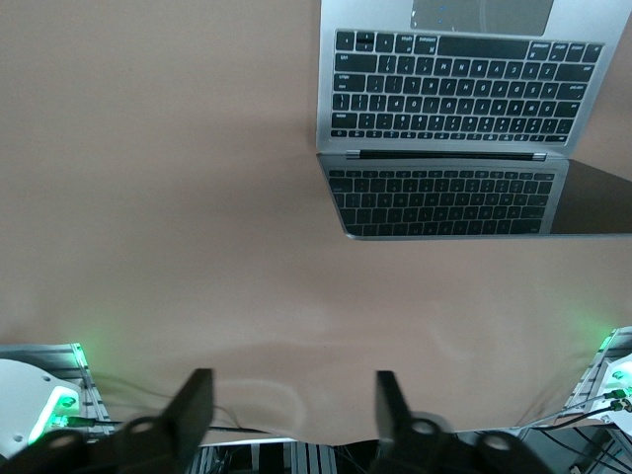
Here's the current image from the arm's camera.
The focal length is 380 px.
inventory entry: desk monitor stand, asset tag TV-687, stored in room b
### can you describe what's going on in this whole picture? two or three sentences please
an open silver laptop with black keys sits on a shiny beige-brown table, with its keyboard reflected in the dark screen. two dark gripper fingers show at the bottom, and there's white equipment with glowing green lights and cables in both lower corners.

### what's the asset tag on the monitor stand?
the asset tag is TV-687.

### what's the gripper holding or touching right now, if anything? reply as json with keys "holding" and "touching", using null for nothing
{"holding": null, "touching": null}

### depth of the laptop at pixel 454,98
39.5 cm

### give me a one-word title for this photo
laptop

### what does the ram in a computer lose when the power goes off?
whatever data it was storing

